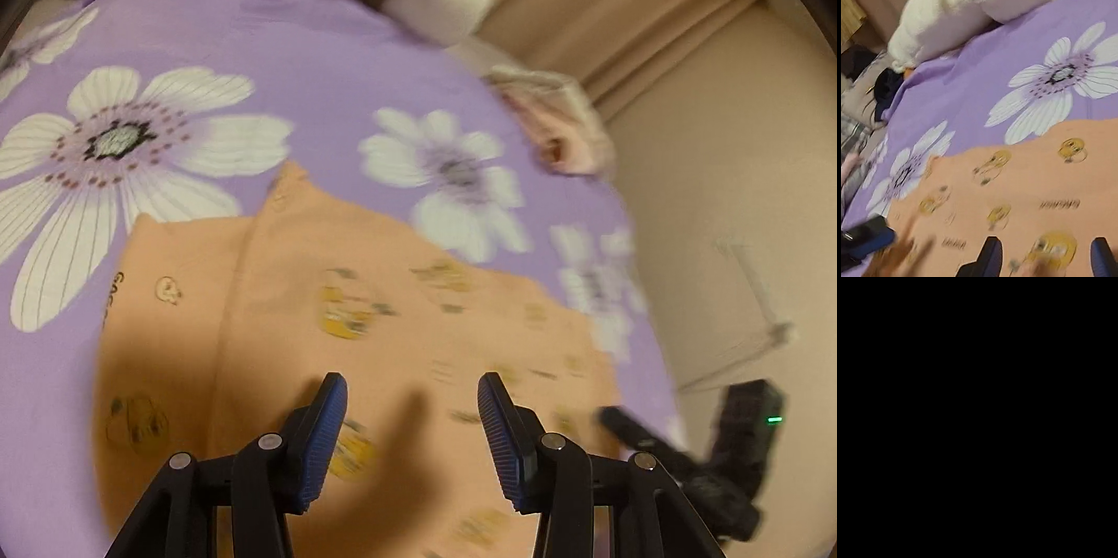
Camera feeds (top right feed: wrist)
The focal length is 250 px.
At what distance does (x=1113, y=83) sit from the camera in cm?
25.9

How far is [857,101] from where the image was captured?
99.6 centimetres

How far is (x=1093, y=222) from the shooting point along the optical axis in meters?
0.145

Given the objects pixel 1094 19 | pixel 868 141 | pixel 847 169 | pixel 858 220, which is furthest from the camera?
pixel 868 141

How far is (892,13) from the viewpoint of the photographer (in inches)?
57.37

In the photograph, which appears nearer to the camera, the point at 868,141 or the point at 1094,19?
the point at 1094,19

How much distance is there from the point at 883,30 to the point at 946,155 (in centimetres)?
158.3

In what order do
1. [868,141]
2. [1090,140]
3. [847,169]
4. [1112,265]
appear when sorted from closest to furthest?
[1112,265]
[1090,140]
[847,169]
[868,141]

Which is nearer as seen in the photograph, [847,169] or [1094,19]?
[1094,19]

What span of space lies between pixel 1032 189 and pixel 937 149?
255 mm

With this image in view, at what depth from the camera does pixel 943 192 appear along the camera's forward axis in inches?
11.65

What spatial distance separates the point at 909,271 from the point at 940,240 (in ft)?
0.186

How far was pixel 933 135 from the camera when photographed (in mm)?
496

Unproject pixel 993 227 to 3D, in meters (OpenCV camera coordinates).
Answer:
(0.010, 0.073, 0.193)

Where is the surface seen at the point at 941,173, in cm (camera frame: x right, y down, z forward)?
(-5.3, 4.6, 33.1)

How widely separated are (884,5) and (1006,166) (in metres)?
1.669

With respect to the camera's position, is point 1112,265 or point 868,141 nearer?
point 1112,265

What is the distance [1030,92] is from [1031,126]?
0.090 m

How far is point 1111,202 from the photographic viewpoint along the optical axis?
0.486 feet

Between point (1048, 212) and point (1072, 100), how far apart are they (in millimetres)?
167

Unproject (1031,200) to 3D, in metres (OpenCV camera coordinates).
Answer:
(0.042, 0.051, 0.192)

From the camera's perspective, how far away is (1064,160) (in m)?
0.201

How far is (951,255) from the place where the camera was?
0.656 ft
